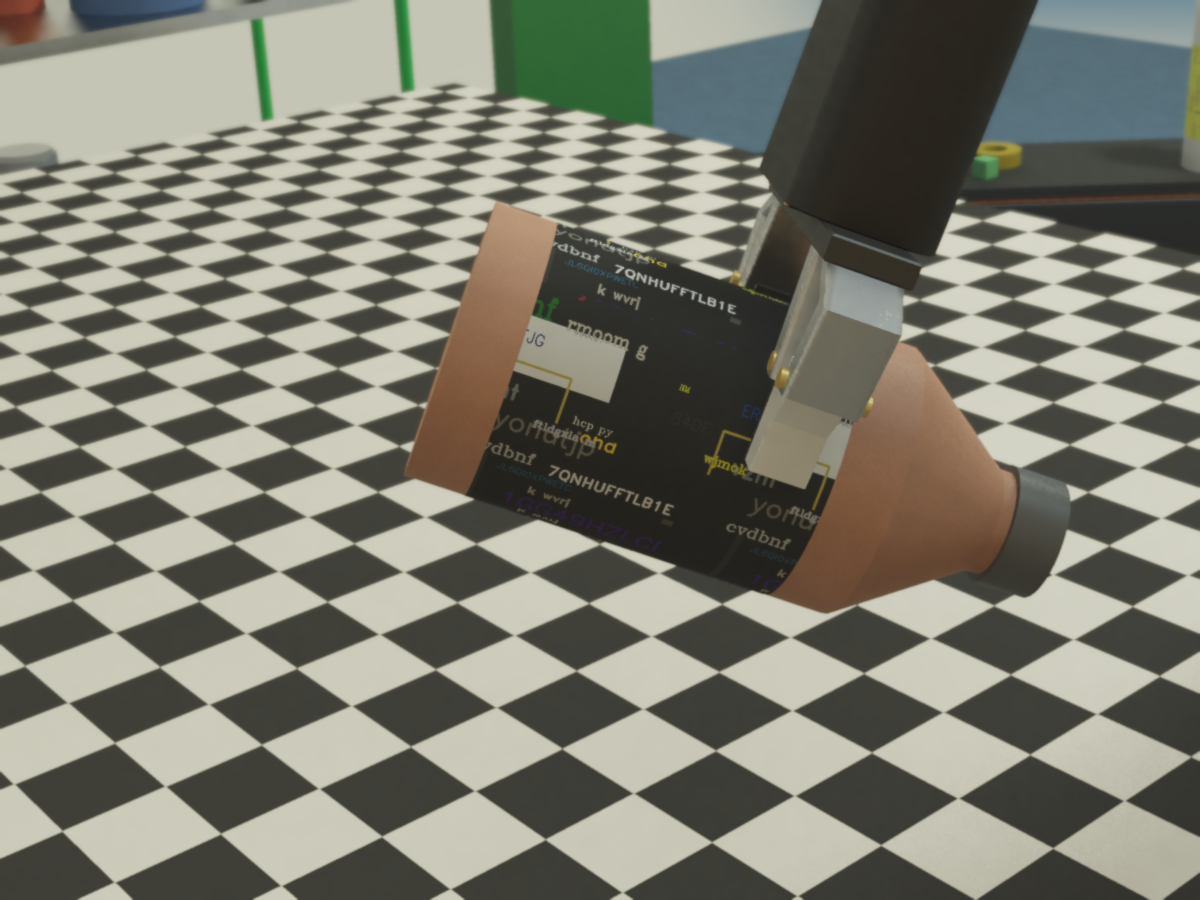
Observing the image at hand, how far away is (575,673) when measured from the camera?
0.559m

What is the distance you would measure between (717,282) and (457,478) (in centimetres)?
7.6

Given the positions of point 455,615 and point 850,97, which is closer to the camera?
point 850,97

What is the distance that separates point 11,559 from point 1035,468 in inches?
14.76

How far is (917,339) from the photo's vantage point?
0.819 m

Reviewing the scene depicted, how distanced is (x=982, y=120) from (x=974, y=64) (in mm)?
13

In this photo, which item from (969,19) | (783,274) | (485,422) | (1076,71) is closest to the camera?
(969,19)

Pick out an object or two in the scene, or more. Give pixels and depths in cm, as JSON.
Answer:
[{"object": "bottle", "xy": [668, 419], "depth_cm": 40.2}]

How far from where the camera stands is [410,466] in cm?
41.7

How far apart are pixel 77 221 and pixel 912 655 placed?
658 millimetres

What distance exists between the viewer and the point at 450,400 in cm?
40.0

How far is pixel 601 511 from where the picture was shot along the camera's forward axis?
415 mm

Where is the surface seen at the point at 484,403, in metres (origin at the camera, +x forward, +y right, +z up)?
(0.400, -0.025, 0.010)

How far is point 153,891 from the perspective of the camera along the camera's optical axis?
467 millimetres

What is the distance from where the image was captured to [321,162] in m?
1.156

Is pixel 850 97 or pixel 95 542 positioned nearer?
pixel 850 97

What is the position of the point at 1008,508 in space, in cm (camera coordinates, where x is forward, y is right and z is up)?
(43.3, 9.7, -1.4)

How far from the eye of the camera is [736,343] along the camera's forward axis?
0.409 m
